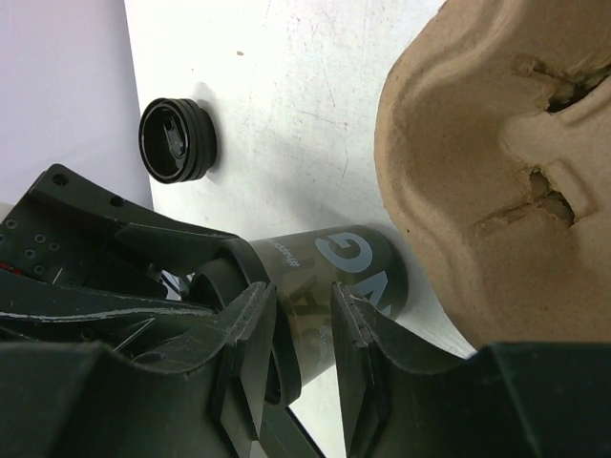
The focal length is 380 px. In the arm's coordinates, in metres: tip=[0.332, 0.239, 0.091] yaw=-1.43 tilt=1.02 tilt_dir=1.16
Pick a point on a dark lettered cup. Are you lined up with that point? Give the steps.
Dark lettered cup: at (368, 272)
Going straight down, the gripper lands at: (433, 225)
Error right in the picture ~ -0.012 m
Error up in the picture ~ -0.023 m
Picture right, in the arm's axes = (cos(yaw), sin(yaw)) = (cos(-1.43), sin(-1.43)) = (0.140, -0.990)
Picture up, in the arm's axes = (-sin(yaw), cos(yaw)) = (0.990, 0.140)
Move = error right * picture right + error up * picture up = -0.012 * (0.140, -0.990) + (-0.023) * (0.990, 0.140) = (-0.024, 0.009) m
New position = tip + move = (0.332, 0.239) + (-0.024, 0.009) = (0.308, 0.248) m
Distance to move = sqrt((-0.024)**2 + 0.009**2) = 0.026 m
Lined up (within 0.02 m)? 0.026 >= 0.02, so no
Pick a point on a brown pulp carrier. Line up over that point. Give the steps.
Brown pulp carrier: at (477, 172)
Going straight down, the gripper lands at: (433, 225)
Error right in the picture ~ 0.043 m
Error up in the picture ~ 0.044 m
Picture right, in the arm's axes = (cos(yaw), sin(yaw)) = (cos(-1.43), sin(-1.43)) = (0.140, -0.990)
Picture up, in the arm's axes = (-sin(yaw), cos(yaw)) = (0.990, 0.140)
Move = error right * picture right + error up * picture up = 0.043 * (0.140, -0.990) + 0.044 * (0.990, 0.140) = (0.050, -0.036) m
New position = tip + move = (0.332, 0.239) + (0.050, -0.036) = (0.382, 0.203) m
Distance to move = sqrt(0.050**2 + (-0.036)**2) = 0.062 m
Lined up already (within 0.02 m)? 0.062 >= 0.02, so no
